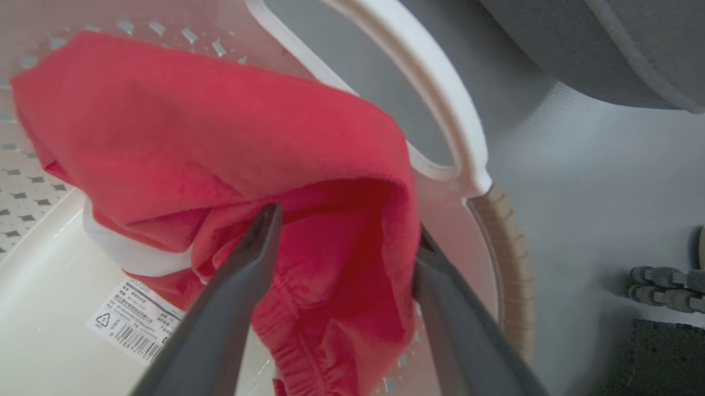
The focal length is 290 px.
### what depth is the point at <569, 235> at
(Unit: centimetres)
The point at <569, 235> sits about 32.0 centimetres away.

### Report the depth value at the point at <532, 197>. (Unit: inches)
12.1 inches.

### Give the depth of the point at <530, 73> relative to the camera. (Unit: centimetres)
It's about 31.0 centimetres away.

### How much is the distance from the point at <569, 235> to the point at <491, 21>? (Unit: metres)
Somewhere around 0.245 metres.

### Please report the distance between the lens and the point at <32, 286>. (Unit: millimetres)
Looks like 172 millimetres.

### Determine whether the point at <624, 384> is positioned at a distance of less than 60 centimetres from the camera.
yes

